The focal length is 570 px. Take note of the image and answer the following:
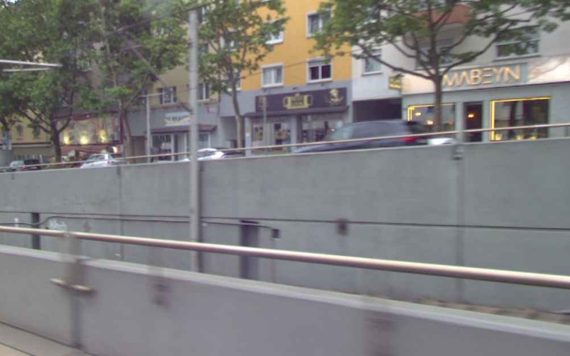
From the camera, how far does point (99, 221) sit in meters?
17.3

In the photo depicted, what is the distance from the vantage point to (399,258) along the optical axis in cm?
1169

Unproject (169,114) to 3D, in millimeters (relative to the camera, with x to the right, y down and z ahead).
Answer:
(-9176, -4828, 43914)

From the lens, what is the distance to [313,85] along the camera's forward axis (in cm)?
3532

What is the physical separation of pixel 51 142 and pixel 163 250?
34.6 meters

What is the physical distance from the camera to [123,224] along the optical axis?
657 inches

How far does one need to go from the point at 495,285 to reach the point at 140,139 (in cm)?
4236

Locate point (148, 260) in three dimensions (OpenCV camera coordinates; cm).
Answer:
(-393, 231, 1597)

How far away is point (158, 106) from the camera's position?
45.0 meters

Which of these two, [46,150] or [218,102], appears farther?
[46,150]

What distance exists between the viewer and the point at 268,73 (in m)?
37.8

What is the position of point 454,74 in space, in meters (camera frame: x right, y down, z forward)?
(8.30, -5.01, 29.93)

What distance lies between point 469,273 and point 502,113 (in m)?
23.7

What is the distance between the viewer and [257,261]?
46.5 feet

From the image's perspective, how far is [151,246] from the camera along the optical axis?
52.3 ft

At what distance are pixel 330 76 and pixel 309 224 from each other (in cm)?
2272

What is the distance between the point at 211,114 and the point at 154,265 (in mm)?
25165

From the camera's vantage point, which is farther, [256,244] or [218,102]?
[218,102]

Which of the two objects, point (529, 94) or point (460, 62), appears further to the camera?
point (529, 94)

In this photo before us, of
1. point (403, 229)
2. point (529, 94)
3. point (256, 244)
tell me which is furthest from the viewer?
point (529, 94)

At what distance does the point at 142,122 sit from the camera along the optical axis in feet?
151

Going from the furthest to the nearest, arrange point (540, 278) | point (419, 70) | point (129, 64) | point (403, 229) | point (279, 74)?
point (129, 64) > point (279, 74) > point (419, 70) > point (403, 229) > point (540, 278)

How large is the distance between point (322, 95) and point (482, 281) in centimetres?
2492
